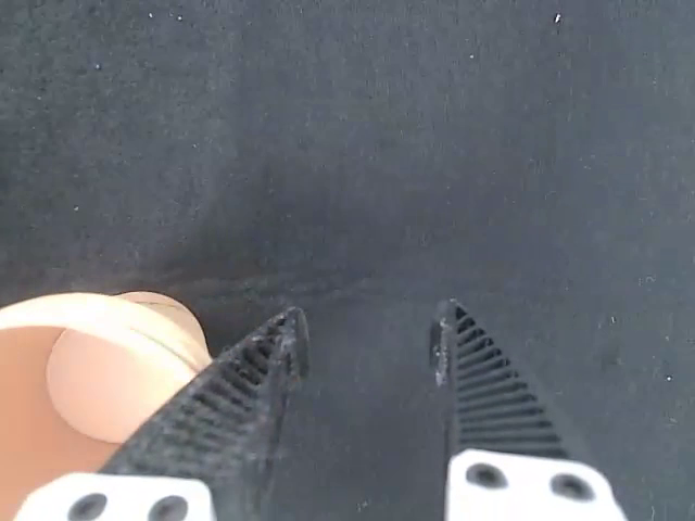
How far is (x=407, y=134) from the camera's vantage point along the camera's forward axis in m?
0.213

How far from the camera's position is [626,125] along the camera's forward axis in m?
0.236

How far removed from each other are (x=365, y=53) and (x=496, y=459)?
0.171 m

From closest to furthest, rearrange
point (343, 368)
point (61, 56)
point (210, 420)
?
1. point (210, 420)
2. point (61, 56)
3. point (343, 368)

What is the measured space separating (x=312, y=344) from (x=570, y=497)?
0.482 feet

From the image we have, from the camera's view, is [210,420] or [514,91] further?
[514,91]

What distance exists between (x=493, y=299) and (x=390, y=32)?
0.127 m

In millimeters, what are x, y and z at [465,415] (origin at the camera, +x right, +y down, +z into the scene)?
(23, 31, 93)

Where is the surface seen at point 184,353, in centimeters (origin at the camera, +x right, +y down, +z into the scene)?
(-3.3, 2.1, 10.5)

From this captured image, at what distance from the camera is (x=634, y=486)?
26.5 cm

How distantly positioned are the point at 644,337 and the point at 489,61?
0.528 ft

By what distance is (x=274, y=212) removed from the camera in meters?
0.204

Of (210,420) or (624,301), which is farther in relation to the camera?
(624,301)

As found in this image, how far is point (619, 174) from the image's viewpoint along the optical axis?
239 millimetres

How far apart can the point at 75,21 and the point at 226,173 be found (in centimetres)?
7.5

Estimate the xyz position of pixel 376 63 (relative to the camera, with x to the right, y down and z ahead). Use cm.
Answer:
(1.5, -7.9, 20.6)

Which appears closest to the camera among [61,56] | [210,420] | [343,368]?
[210,420]

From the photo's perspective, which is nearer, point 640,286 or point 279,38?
point 279,38

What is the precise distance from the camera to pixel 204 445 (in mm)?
87

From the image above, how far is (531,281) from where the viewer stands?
0.235 meters

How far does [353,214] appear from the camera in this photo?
211 millimetres

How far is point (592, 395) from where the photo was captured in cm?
25.1

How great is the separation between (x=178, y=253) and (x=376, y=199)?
3.34 inches
